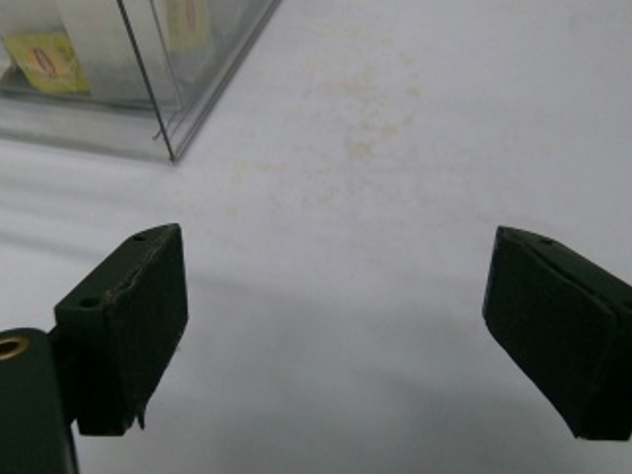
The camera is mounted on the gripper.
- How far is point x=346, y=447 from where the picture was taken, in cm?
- roughly 11.3 centimeters
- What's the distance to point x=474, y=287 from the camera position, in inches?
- roughly 5.6 inches
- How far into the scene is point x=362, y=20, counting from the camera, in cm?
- roughly 25.1 centimeters
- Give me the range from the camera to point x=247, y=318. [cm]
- roughly 13.6 centimeters
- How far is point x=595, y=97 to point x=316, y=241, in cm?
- roughly 15.4 centimeters
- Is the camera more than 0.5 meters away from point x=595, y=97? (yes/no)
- no
